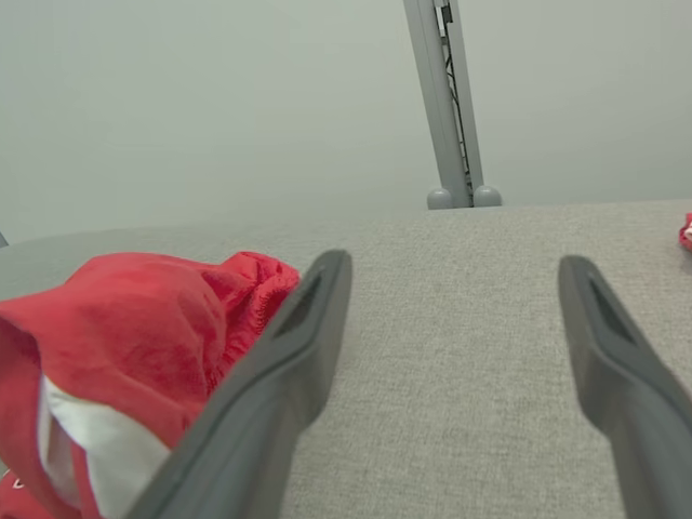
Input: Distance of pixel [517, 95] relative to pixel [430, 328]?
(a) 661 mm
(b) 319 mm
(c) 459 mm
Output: c
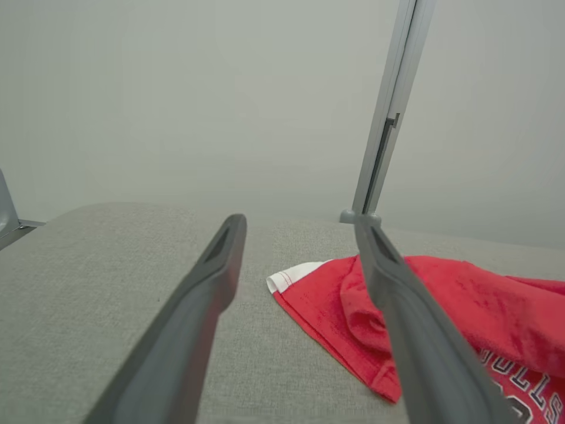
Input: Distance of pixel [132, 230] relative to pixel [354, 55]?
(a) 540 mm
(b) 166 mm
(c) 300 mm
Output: a
